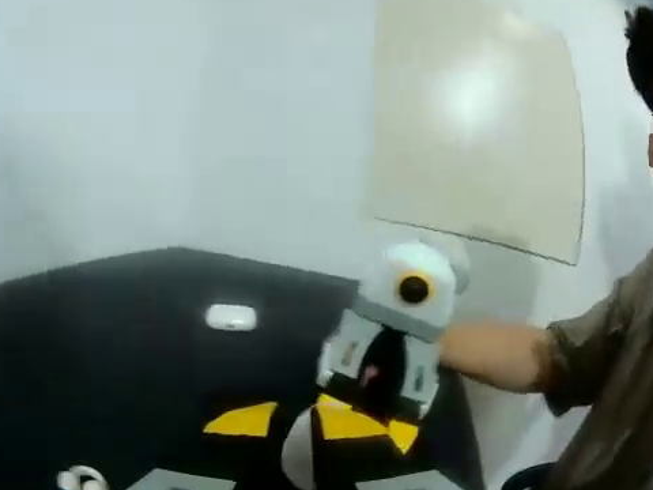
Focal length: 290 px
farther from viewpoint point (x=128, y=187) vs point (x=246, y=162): point (x=246, y=162)
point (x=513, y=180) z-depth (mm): 573
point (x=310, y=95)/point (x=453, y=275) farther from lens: point (x=310, y=95)
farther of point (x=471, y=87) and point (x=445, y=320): point (x=471, y=87)
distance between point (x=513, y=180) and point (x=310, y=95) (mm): 528
